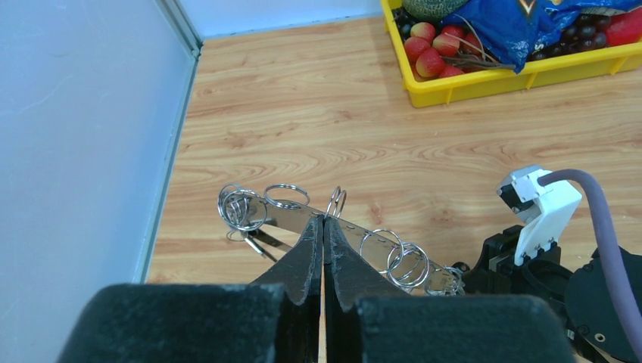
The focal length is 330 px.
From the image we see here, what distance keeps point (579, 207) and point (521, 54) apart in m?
0.21

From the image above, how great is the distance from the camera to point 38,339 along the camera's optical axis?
35.6 cm

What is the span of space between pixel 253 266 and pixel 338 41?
1.457ft

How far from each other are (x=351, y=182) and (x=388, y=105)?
153 millimetres

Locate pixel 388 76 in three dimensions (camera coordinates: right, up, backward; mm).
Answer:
(106, 188, -565)

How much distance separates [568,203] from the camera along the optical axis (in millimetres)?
254

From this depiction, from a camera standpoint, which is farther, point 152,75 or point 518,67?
point 152,75

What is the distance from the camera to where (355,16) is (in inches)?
25.77

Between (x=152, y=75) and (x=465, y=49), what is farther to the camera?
(x=152, y=75)

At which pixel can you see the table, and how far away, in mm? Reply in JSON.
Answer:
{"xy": [318, 98], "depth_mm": 563}

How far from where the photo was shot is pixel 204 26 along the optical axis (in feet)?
2.27

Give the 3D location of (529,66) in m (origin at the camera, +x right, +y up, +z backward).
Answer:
(0.284, 0.166, -0.454)

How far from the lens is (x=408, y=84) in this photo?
0.47 meters

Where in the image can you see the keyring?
(291, 219)

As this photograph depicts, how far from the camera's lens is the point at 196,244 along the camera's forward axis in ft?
1.53

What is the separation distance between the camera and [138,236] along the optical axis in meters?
0.51

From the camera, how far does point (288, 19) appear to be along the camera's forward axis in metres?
0.68

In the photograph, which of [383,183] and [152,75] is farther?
[152,75]

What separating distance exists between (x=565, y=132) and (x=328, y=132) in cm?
34.6
